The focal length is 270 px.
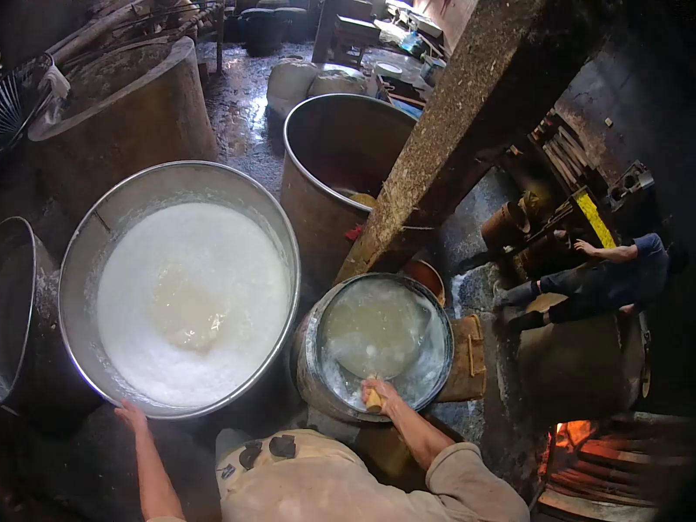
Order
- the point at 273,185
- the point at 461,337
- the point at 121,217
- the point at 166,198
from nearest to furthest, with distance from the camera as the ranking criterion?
the point at 121,217 < the point at 166,198 < the point at 461,337 < the point at 273,185

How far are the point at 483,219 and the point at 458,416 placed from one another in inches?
61.44

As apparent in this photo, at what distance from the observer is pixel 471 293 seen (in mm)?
1764

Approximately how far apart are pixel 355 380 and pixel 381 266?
0.342 metres

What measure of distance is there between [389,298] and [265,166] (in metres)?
1.422

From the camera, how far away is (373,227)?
77.7cm

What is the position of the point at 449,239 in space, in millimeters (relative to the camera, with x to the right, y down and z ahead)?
(761, -163, 1898)

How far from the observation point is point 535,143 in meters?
1.895

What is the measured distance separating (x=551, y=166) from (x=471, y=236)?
107.1cm

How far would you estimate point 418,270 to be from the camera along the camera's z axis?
1294 mm

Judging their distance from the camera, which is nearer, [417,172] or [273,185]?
[417,172]

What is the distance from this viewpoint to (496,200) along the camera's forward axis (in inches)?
91.40

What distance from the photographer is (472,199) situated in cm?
214.7

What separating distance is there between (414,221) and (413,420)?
0.447m

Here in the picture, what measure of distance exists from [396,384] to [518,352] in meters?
1.367

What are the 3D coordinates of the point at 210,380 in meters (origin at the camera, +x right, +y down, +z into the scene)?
(-0.402, 0.356, 0.661)

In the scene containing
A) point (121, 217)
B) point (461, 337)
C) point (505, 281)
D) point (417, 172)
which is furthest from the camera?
point (505, 281)

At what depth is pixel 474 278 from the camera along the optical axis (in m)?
1.798

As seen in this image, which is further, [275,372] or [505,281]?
[505,281]

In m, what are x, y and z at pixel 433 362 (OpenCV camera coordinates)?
(0.253, 0.295, 0.719)

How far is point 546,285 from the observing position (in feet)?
4.060

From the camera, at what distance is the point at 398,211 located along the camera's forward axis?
2.053 feet

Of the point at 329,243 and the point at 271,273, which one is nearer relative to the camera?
the point at 271,273
